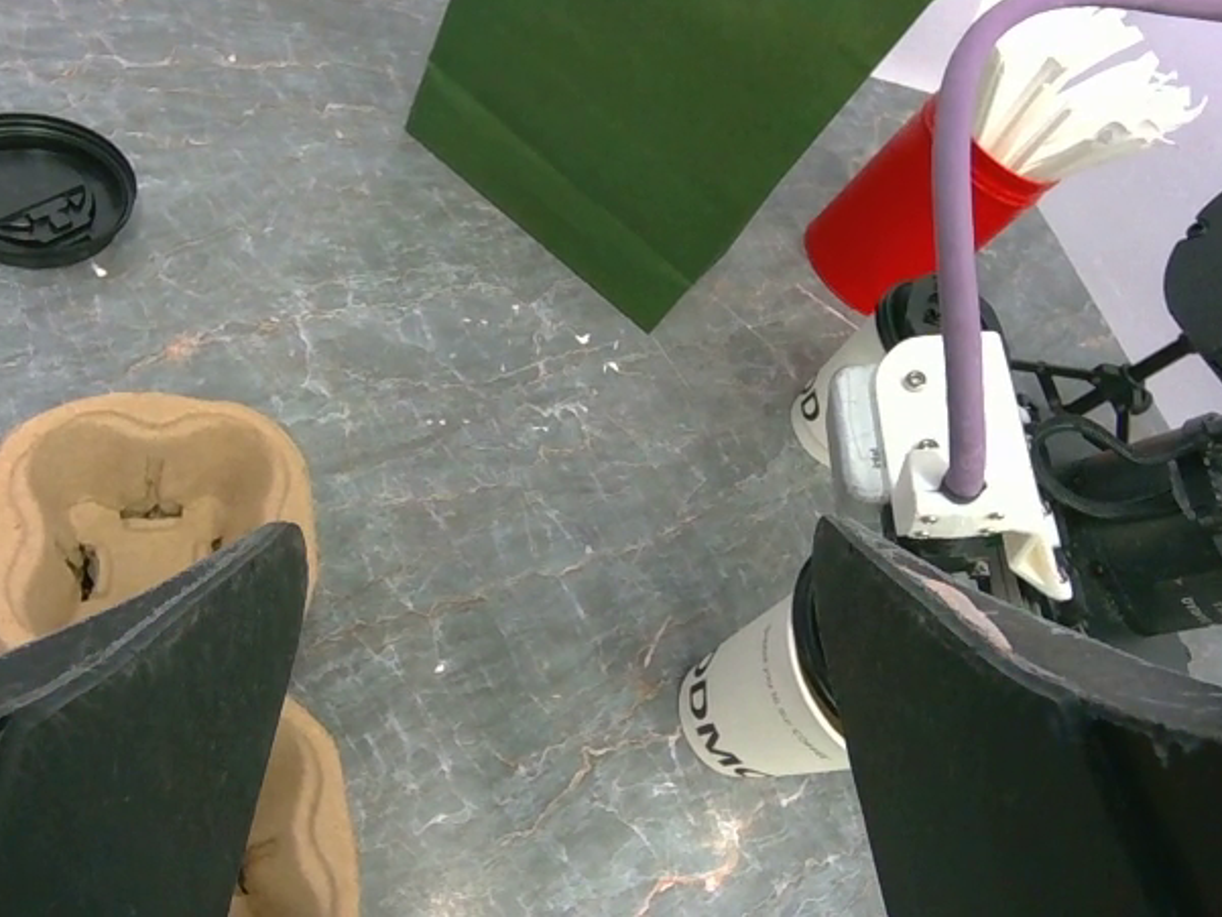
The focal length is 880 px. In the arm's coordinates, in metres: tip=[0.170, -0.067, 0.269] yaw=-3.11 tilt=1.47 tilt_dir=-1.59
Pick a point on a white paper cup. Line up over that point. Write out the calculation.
White paper cup: pixel (759, 728)
Where the gripper would land: (338, 767)
Offset right in the picture ≈ 0.182 m
Offset up in the picture ≈ 0.033 m
Picture right, in the arm's axes = (cos(yaw), sin(yaw)) = (cos(-3.11), sin(-3.11)) = (-1.000, -0.032)
Picture up, in the arm's axes = (-sin(yaw), cos(yaw)) = (0.032, -1.000)
Move = offset right × picture right + offset up × picture up = 0.182 × (-1.000, -0.032) + 0.033 × (0.032, -1.000) = (-0.181, -0.039) m
New position = tip + move = (0.170, -0.067) + (-0.181, -0.039) = (-0.011, -0.106) m
Distance to move = √((-0.181)² + (-0.039)²) = 0.185 m
Lined up already (within 0.02 m)? 0.185 ≥ 0.02, so no
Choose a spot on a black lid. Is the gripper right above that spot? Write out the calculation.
Black lid: pixel (29, 186)
Where the gripper would land: (338, 767)
Offset right in the picture ≈ -0.175 m
Offset up in the picture ≈ 0.276 m
Picture right, in the arm's axes = (cos(yaw), sin(yaw)) = (cos(-3.11), sin(-3.11)) = (-1.000, -0.032)
Picture up, in the arm's axes = (-sin(yaw), cos(yaw)) = (0.032, -1.000)
Move = offset right × picture right + offset up × picture up = -0.175 × (-1.000, -0.032) + 0.276 × (0.032, -1.000) = (0.184, -0.270) m
New position = tip + move = (0.170, -0.067) + (0.184, -0.270) = (0.354, -0.337) m
Distance to move = √(0.184² + (-0.270)²) = 0.327 m
Lined up (within 0.02 m)? 0.327 ≥ 0.02, so no
